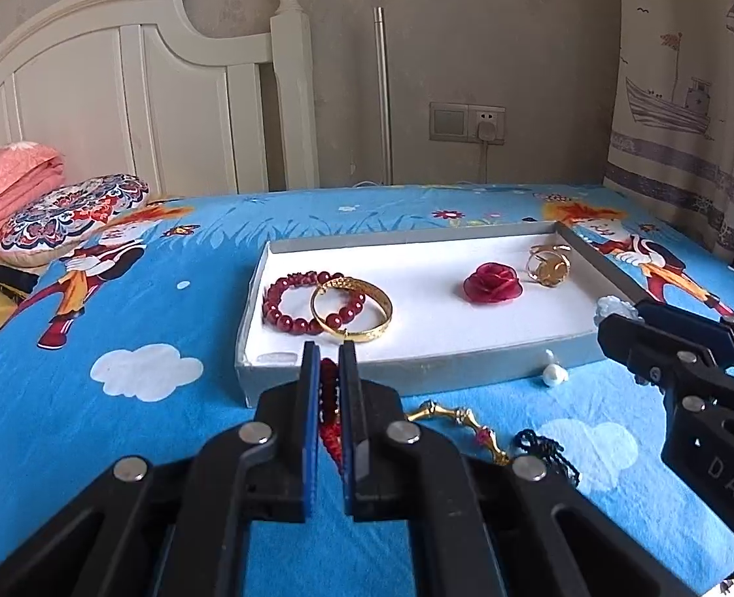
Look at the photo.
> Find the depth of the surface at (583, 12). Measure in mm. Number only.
646
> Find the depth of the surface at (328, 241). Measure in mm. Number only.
356
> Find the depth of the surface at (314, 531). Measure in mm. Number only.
160
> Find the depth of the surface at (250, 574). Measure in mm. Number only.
138
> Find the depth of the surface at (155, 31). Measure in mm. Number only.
733
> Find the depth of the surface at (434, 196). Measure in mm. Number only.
544
